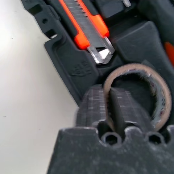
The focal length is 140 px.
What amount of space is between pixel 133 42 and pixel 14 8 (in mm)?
128

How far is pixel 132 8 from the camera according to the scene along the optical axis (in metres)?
0.117

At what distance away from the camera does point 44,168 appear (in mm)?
125

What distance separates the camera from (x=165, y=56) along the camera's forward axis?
10.1 centimetres

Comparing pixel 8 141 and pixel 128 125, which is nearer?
pixel 128 125

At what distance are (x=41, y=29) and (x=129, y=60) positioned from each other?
7.2cm

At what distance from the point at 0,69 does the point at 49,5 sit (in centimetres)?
7.7

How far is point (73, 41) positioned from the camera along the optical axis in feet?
0.380

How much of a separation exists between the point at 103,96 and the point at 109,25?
0.073 metres

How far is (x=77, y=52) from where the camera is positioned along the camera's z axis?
0.356ft

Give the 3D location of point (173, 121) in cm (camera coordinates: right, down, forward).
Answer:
(5.9, 2.3, 9.4)

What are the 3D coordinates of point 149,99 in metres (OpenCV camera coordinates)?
(0.044, 0.009, 0.099)

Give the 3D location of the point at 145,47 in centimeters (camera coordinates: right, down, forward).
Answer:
(4.3, -2.9, 10.3)

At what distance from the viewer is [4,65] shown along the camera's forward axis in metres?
0.144

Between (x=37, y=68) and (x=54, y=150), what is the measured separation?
105 millimetres

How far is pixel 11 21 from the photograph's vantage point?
0.151m

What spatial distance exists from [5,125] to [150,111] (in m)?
0.125

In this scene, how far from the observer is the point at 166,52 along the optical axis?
105mm

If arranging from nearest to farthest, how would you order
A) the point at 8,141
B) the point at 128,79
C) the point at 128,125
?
1. the point at 128,125
2. the point at 128,79
3. the point at 8,141

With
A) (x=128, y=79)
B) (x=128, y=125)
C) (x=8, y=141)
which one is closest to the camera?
(x=128, y=125)

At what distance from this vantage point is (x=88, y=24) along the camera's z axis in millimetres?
116

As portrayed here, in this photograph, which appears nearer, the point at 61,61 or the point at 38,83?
the point at 61,61

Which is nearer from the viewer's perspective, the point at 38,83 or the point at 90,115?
the point at 90,115
